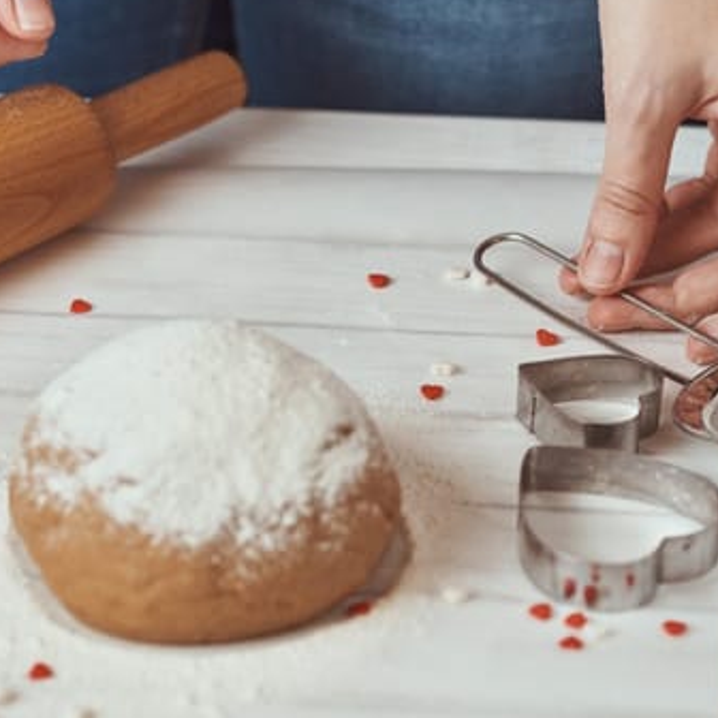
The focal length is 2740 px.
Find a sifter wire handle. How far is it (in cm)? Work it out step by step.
Location: (556, 313)
Endpoints: (479, 244), (687, 379)
Apparent span = √((687 − 479)² + (379 − 244)²) = 248 px
Physical span ≈ 9.2 cm
Depth = focal length × physical span ÷ apparent span = 2740 × 9.2 ÷ 248 = 101.6 cm
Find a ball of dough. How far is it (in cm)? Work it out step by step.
Location: (201, 488)
Endpoints: (9, 484), (398, 492)
Apparent span = √((398 − 9)² + (492 − 484)²) = 389 px
Physical span ≈ 11.6 cm
Depth = focal length × physical span ÷ apparent span = 2740 × 11.6 ÷ 389 = 81.7 cm
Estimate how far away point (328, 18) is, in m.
1.200
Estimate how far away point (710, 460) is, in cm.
90.2
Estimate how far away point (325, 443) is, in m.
0.830
